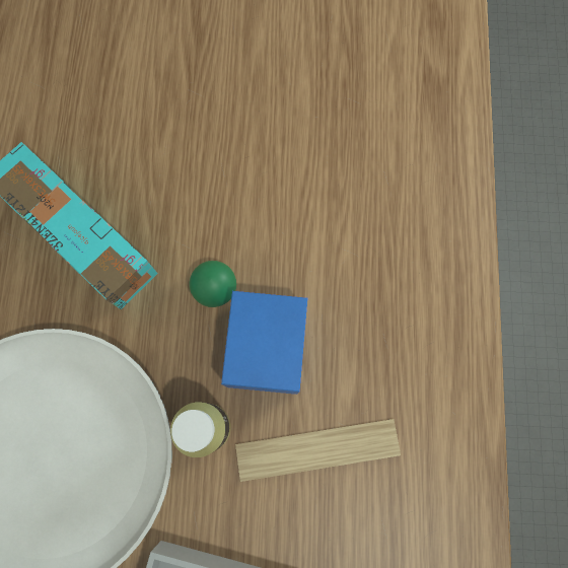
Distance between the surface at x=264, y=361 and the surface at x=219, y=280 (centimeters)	8.5
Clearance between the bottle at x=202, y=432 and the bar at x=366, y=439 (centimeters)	0.8
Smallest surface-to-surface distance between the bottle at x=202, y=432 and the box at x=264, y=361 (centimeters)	1.8
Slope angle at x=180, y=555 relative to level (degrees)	89
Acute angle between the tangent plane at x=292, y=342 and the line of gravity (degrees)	90
